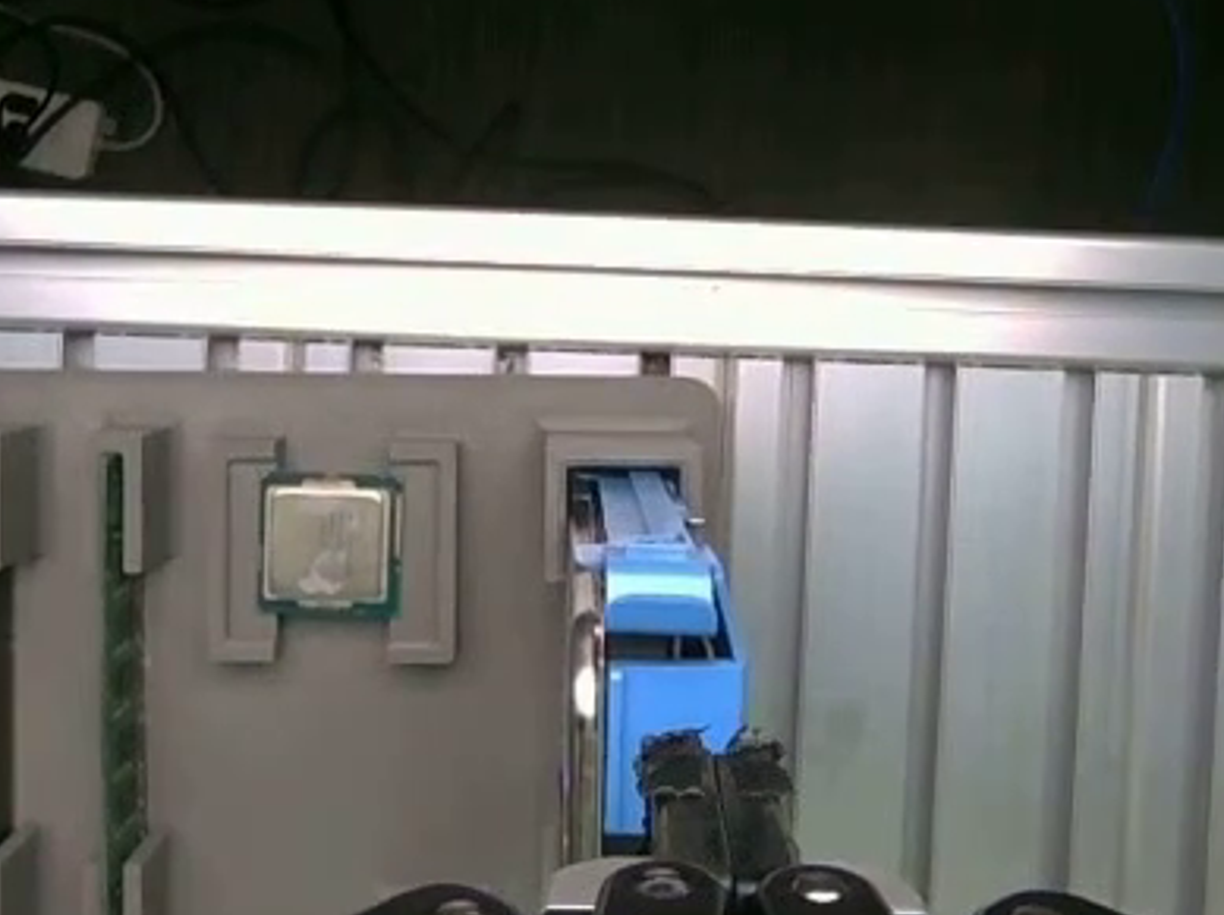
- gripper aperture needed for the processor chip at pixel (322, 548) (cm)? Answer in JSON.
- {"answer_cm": 3.6}
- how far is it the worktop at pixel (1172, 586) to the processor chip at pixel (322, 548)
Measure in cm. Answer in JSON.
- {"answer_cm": 23.4}
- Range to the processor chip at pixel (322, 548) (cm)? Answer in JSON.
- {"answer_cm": 32.1}
